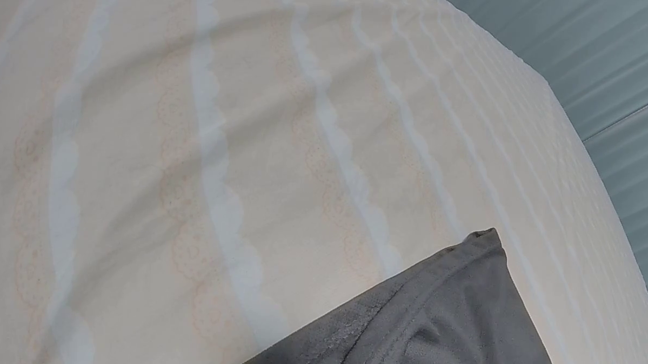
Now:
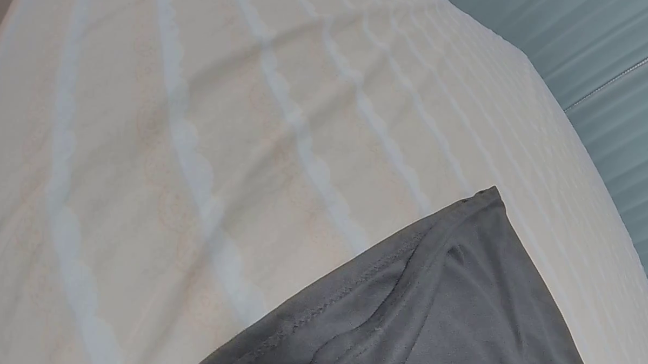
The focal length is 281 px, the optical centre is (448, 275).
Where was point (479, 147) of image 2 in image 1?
[482, 178]
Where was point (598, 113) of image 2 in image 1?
[619, 146]
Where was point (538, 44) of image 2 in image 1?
[560, 71]
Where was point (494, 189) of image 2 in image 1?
[493, 232]
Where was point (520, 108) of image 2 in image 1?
[537, 134]
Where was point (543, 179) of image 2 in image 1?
[558, 217]
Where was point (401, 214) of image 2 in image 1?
[349, 274]
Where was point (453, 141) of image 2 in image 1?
[447, 168]
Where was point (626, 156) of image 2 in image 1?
[644, 192]
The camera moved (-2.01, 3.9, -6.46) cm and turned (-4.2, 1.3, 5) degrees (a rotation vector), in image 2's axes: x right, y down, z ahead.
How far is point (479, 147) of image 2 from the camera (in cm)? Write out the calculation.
In image 1: (482, 178)
Lens distortion: too large to triangulate
Estimated depth: about 33.1 cm
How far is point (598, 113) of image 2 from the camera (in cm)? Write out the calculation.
In image 1: (619, 146)
Lens distortion: too large to triangulate
Estimated depth: about 114.1 cm
